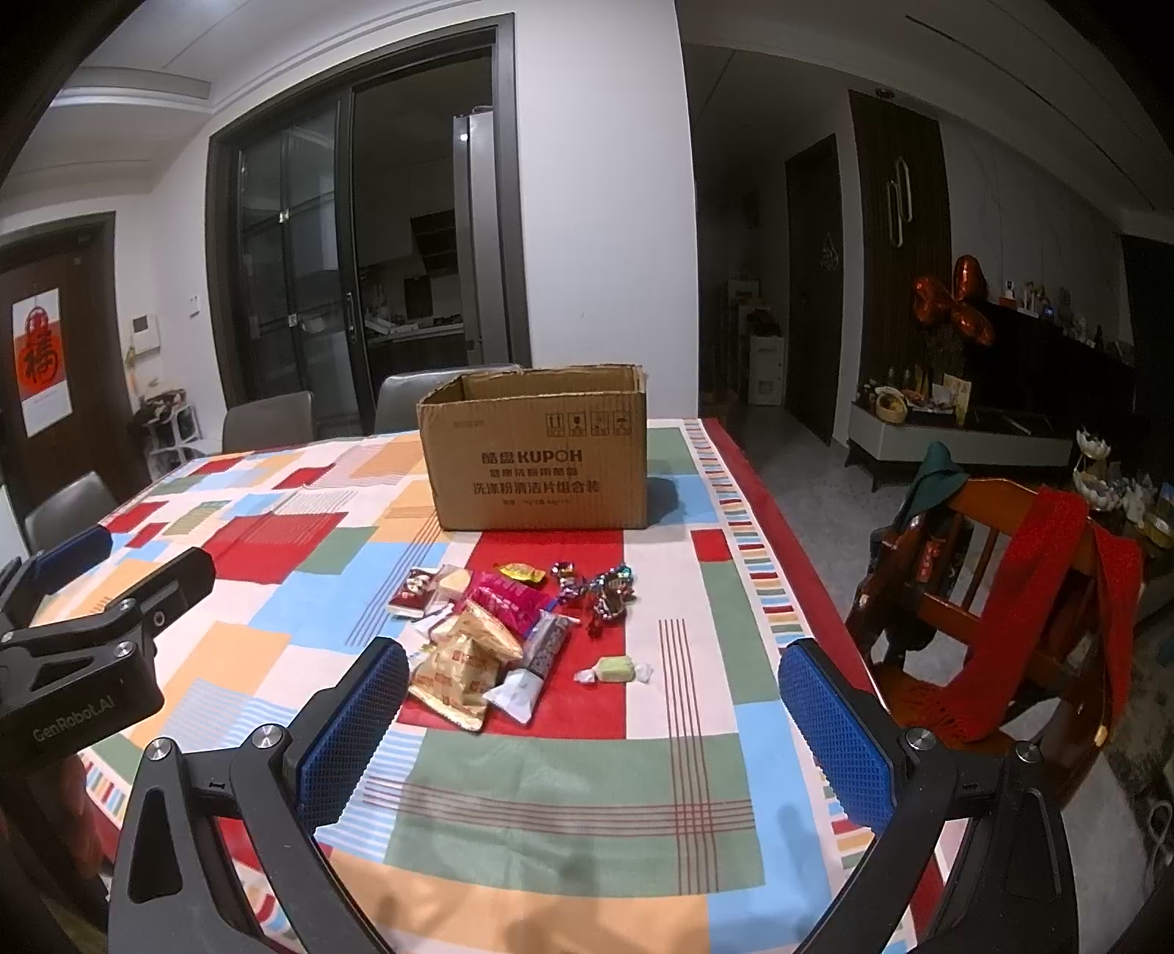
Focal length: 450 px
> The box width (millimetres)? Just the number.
233
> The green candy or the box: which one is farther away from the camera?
box
